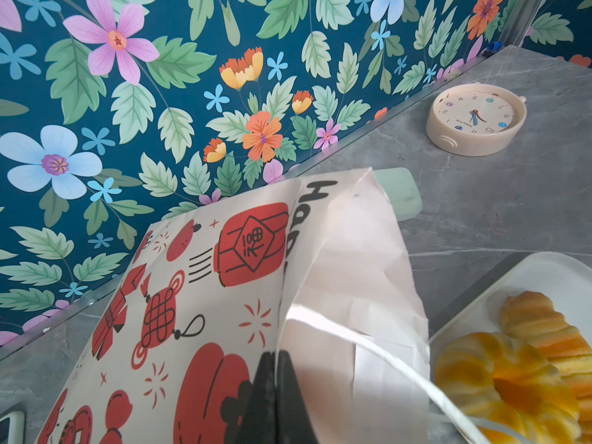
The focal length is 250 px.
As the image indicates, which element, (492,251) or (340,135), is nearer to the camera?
(492,251)

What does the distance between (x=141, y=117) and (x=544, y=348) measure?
475 mm

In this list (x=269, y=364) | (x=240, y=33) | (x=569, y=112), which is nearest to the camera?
(x=269, y=364)

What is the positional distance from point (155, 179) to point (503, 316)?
1.475ft

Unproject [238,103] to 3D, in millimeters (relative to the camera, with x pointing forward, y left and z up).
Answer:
(344, 82, 154)

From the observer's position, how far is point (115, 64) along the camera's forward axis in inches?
9.71

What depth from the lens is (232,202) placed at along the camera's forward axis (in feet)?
0.557

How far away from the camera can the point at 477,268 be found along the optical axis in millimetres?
320

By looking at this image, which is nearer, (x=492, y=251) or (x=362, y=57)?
(x=492, y=251)

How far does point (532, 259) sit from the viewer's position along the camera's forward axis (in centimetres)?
30.9

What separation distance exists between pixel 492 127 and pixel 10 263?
27.73 inches

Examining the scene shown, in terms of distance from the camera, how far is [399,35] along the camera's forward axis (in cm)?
42.9

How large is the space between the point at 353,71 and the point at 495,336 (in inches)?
15.16

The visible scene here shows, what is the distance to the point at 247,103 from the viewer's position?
352 millimetres

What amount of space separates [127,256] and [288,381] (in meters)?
0.422

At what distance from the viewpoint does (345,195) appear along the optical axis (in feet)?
0.379

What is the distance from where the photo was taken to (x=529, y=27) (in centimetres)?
56.7

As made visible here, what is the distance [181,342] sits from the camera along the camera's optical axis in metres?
0.129

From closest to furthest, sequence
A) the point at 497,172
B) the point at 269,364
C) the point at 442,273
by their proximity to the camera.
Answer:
the point at 269,364, the point at 442,273, the point at 497,172

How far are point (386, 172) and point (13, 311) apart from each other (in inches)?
23.00

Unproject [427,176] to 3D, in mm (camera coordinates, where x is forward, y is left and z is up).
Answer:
(404, -203, 66)

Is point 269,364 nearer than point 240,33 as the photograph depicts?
Yes

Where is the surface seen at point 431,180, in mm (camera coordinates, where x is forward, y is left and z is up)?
(400, -207, 60)
